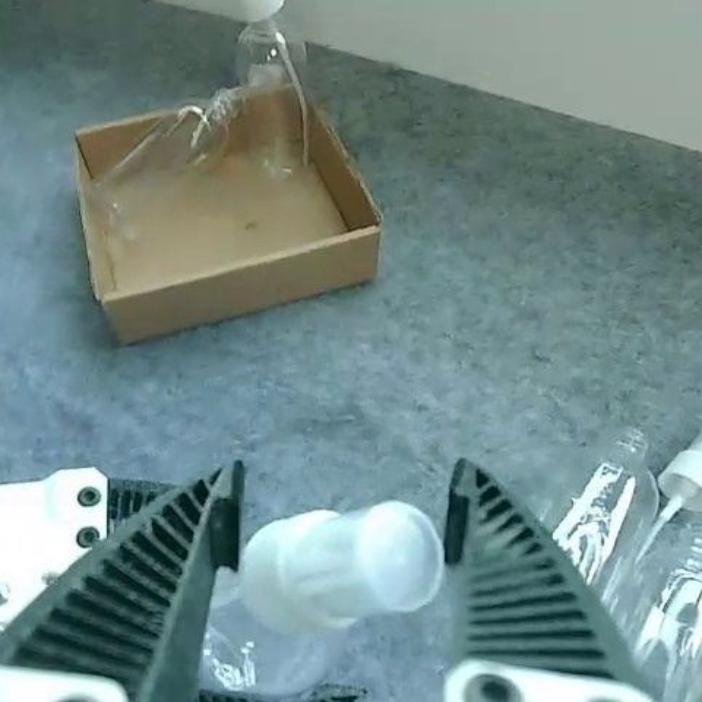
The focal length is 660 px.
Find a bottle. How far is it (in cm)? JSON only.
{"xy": [271, 51], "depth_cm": 36.7}
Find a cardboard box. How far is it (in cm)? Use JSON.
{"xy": [244, 244], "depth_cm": 40.5}
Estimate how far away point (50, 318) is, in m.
0.381
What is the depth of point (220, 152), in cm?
43.9
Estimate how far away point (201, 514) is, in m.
0.111
